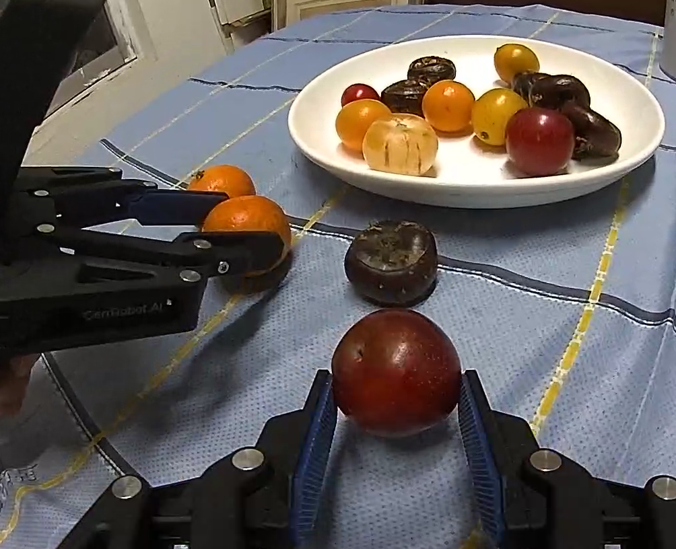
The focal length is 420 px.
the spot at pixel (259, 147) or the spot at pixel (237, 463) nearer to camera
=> spot at pixel (237, 463)
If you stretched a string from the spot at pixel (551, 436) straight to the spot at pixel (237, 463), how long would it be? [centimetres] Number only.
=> 10.3
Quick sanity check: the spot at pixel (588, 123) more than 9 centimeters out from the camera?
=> yes
